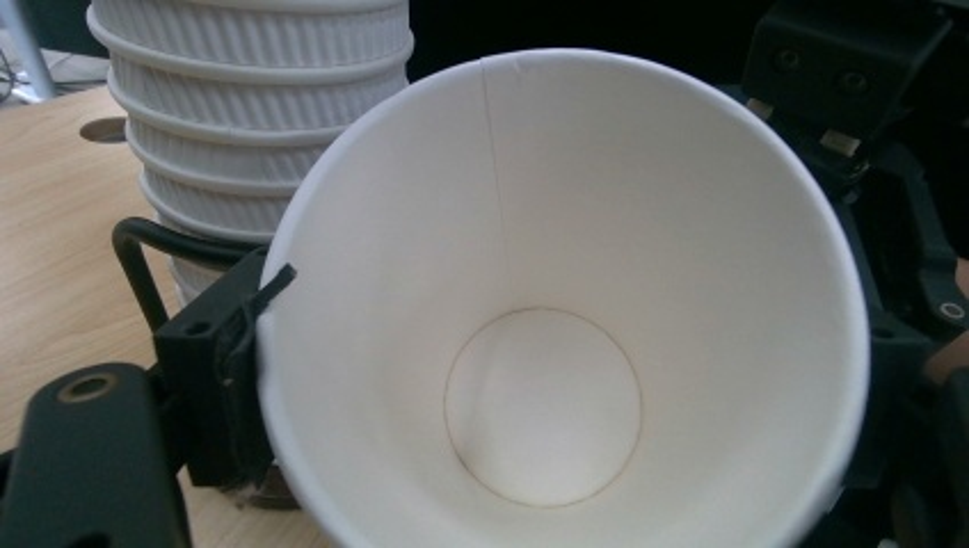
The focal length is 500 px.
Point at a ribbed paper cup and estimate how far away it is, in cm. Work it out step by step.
Location: (250, 35)
Edges: (113, 34), (407, 34)
Size in the image = 407 - 113 = 294 px
Actual size ≈ 6.6 cm
Distance = focal length · actual size / size in the image = 500 · 6.6 / 294 = 11.2 cm
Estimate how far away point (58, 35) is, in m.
1.591
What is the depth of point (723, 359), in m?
0.087
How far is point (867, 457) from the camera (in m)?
0.073
